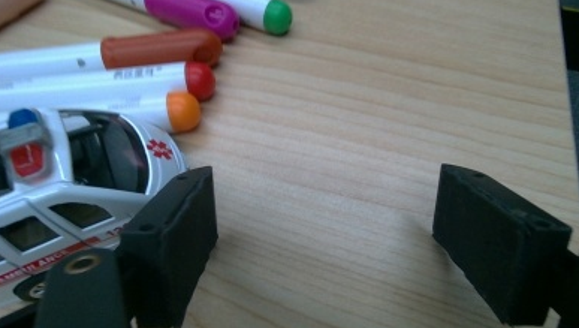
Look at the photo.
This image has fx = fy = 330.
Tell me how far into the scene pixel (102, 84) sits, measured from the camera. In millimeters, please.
122 mm
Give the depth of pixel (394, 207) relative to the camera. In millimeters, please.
111 mm
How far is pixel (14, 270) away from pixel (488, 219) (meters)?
0.119 m
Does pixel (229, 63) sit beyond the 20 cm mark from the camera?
Nope
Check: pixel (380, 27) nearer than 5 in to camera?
Nope
